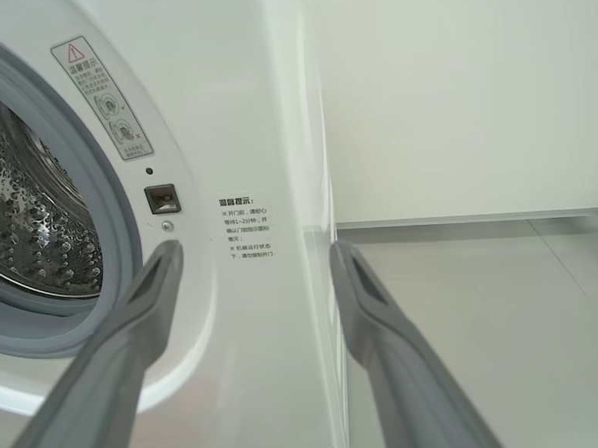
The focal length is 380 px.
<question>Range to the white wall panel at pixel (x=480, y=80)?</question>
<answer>72.4 cm</answer>
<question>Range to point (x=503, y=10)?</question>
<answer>65.7 cm</answer>
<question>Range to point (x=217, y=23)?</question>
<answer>17.1 cm</answer>
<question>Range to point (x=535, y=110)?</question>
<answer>75.1 cm</answer>
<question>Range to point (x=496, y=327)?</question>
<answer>70.9 cm</answer>
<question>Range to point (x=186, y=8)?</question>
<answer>16.8 cm</answer>
